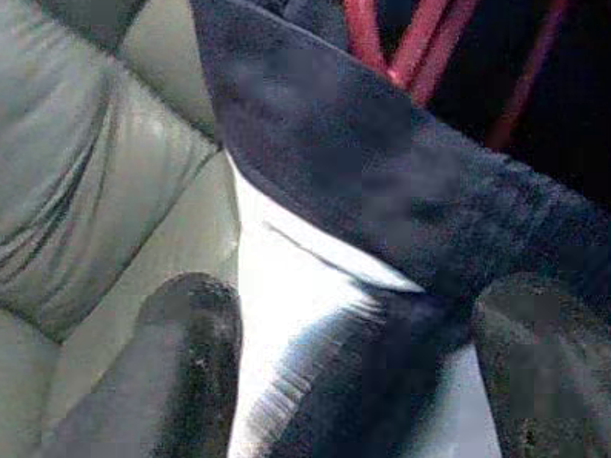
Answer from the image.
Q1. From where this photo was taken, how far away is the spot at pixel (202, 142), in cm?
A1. 103.4cm

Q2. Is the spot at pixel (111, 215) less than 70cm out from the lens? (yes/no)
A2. No

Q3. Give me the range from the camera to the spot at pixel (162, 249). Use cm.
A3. 97.8cm

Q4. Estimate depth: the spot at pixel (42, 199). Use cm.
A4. 102.3cm

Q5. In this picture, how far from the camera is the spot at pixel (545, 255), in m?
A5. 0.111m

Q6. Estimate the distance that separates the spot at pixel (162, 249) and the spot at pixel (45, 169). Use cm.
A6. 23.5cm

